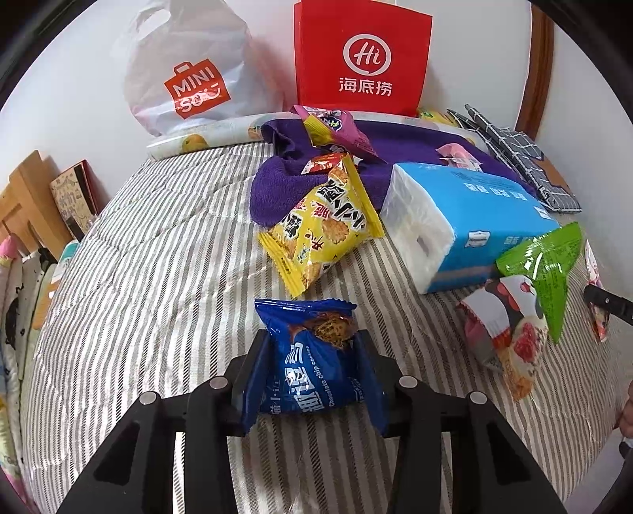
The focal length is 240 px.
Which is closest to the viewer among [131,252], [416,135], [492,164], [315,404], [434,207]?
[315,404]

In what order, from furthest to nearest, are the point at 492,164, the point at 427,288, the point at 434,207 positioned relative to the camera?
the point at 492,164
the point at 427,288
the point at 434,207

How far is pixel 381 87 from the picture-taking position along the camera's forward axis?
1.057ft

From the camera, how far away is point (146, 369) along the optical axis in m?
0.11

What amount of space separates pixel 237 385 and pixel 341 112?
280mm

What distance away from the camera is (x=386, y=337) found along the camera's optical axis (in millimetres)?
130

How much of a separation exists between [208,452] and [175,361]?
0.09 m

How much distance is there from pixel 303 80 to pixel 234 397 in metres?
0.44

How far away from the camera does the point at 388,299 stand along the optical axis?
5.85 inches

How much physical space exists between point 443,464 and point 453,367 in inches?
2.25

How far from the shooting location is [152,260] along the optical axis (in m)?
0.17

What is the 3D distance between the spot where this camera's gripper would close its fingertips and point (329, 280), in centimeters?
4.3

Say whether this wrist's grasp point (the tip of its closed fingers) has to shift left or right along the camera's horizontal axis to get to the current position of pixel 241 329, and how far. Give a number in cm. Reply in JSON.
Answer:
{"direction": "left", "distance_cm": 4.0}

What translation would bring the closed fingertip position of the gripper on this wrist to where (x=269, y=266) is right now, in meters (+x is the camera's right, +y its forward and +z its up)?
(-0.029, 0.036, 0.040)

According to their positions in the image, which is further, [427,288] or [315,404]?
[427,288]

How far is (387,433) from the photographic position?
6.2 cm

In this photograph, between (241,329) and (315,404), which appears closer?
(315,404)

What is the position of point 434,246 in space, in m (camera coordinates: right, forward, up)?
(0.071, 0.128, 0.017)

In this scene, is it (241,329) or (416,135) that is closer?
(241,329)

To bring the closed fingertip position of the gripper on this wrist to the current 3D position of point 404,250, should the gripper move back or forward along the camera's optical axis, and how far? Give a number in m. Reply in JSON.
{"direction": "forward", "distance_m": 0.035}

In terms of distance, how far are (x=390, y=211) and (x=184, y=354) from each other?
0.584ft

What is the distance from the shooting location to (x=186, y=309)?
141 millimetres

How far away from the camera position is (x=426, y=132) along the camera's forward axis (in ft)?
1.07

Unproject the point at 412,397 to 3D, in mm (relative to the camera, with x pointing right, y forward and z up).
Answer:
(32, 67, -39)

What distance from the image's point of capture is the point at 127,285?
0.15 m

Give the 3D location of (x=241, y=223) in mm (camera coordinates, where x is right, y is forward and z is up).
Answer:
(-60, 198, 43)
